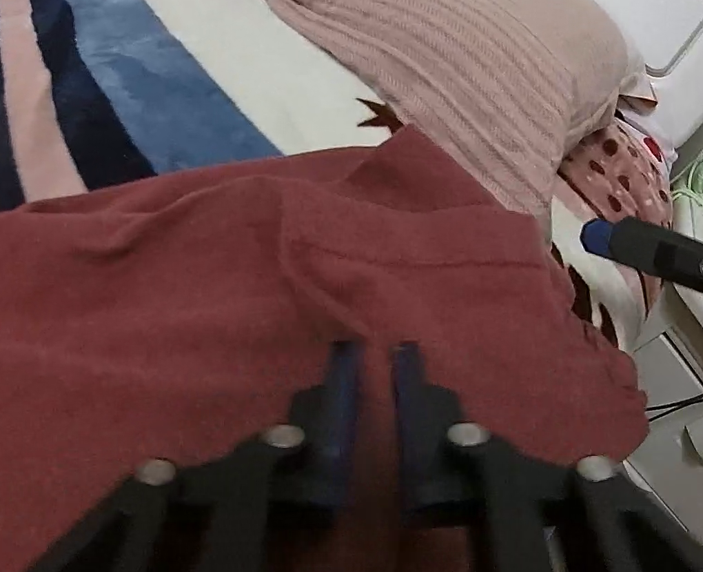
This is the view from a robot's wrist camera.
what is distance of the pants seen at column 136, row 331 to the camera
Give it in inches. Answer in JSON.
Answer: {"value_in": 4.3}
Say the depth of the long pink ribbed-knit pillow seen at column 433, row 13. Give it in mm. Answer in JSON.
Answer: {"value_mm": 242}
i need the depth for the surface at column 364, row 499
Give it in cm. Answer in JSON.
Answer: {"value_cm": 10.2}
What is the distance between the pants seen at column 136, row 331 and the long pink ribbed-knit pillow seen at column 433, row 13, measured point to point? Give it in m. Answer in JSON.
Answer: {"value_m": 0.265}
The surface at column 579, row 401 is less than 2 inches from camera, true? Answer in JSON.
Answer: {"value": false}
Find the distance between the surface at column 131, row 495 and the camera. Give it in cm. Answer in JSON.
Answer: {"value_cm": 6.2}
